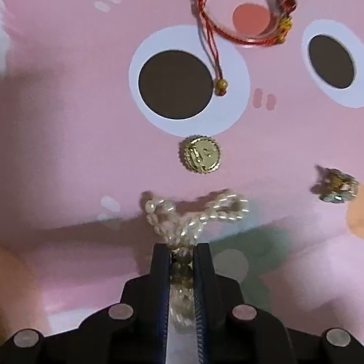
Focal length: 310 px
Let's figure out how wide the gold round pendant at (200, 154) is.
I'd put it at 0.9 in.
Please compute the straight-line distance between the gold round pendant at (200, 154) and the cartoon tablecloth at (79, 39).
The distance is about 3.8 in.
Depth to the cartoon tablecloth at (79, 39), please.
6.2 in or so.
